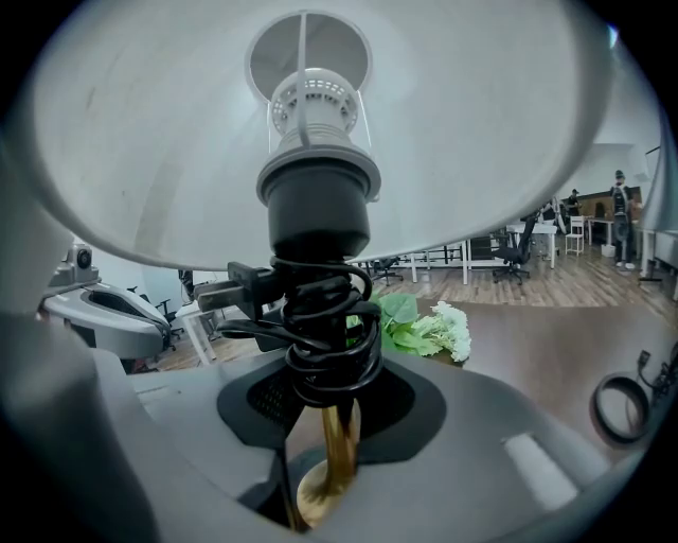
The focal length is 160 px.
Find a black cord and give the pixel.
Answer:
[318, 330]

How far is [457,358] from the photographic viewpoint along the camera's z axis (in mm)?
246

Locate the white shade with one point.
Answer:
(139,139)

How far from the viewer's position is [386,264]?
120.49 inches

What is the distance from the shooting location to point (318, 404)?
0.248 ft

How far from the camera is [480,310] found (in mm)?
398

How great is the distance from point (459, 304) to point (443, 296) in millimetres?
1857

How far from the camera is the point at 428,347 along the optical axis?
30.1cm

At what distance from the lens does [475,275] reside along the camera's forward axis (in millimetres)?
2355

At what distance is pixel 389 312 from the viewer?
10.69 inches

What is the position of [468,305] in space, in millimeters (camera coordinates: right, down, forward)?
(443, 133, 444)

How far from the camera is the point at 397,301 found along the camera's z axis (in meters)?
0.285

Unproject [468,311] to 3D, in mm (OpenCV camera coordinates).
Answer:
(417, 142, 416)

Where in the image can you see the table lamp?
(318,200)
